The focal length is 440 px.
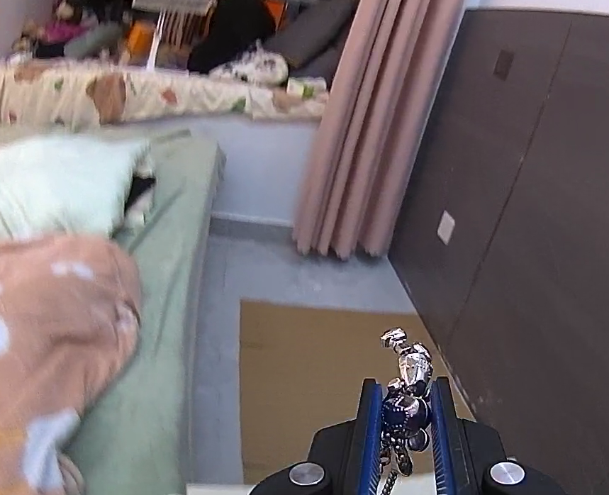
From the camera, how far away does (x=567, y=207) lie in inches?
36.24

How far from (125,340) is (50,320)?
4.92 inches

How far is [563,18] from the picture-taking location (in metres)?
0.96

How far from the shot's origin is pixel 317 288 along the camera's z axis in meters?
1.69

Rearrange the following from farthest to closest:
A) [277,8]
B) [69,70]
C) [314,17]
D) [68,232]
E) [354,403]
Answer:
[277,8] → [314,17] → [69,70] → [354,403] → [68,232]

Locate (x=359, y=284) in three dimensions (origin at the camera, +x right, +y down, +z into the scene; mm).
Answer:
(228, 150, 1787)

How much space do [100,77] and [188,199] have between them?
2.913 ft

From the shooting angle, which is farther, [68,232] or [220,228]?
[220,228]

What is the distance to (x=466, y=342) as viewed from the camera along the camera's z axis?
1280 millimetres

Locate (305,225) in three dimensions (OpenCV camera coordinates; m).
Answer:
(0.005, -0.091, 1.783)

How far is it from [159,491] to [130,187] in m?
0.69

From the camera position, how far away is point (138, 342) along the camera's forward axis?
62.7cm

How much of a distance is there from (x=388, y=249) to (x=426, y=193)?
42.1 centimetres

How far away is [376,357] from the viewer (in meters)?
1.38

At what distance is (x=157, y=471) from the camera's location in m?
0.44

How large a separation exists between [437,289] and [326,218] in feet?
1.75

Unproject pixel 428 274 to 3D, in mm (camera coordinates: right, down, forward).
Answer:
(466, 101, 1596)

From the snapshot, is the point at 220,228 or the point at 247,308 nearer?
the point at 247,308

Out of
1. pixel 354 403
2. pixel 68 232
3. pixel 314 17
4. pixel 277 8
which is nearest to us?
pixel 68 232

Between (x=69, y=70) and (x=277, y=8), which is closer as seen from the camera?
(x=69, y=70)

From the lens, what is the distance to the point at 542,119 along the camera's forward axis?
104.2 centimetres

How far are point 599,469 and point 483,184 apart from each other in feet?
3.05

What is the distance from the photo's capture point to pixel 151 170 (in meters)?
1.05
